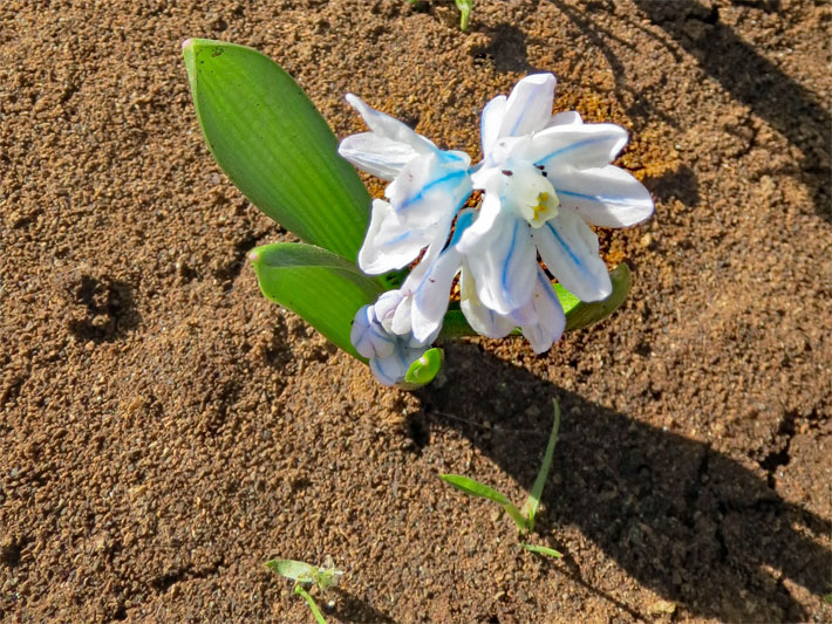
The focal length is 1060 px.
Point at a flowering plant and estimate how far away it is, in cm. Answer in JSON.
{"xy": [420, 216], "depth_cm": 15.0}
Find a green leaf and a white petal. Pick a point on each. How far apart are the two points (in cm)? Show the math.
Green leaf: at (277, 144), depth ≈ 20.1 cm
White petal: at (503, 264), depth ≈ 15.1 cm
Gap across the image ≈ 4.6 cm
Depth gap = 20.1 - 15.1 = 5.0 cm
Distance = √(gap across the image² + depth gap²) = √(4.6² + 5.0²) = 6.8 cm
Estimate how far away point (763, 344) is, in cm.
24.2
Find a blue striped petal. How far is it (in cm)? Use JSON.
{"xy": [604, 196], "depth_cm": 15.8}
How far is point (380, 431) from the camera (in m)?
0.23
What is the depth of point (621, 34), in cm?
27.8
